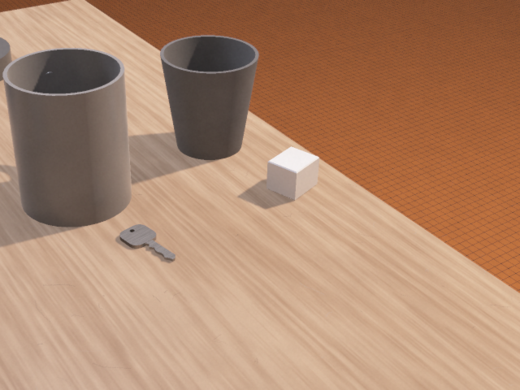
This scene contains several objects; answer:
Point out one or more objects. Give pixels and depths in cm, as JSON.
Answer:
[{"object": "cup", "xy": [209, 96], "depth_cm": 69.8}, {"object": "key", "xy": [143, 239], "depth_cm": 62.9}]

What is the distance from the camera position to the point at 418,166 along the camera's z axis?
2.649 metres

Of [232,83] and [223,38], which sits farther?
[223,38]

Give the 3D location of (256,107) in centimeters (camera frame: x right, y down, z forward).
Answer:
(-1.3, -31.9, 297.4)

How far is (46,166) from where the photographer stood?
61.7cm

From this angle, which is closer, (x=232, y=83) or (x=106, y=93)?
(x=106, y=93)

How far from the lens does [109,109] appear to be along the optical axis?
61.1 centimetres

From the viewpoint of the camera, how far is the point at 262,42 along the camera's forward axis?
11.527ft

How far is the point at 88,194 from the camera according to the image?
2.080 ft

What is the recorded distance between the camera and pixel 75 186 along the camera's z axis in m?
0.626

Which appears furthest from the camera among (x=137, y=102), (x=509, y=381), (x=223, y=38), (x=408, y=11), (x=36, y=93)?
(x=408, y=11)

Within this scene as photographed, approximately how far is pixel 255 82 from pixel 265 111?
0.836 feet

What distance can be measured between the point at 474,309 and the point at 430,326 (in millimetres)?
39

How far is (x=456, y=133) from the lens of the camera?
2.853m

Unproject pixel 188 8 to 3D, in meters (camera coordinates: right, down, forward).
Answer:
(-0.339, -0.880, 3.847)

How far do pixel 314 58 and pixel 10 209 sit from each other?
280.9 cm

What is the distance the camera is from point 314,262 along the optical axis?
2.025 feet

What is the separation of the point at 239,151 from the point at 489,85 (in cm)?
264.8
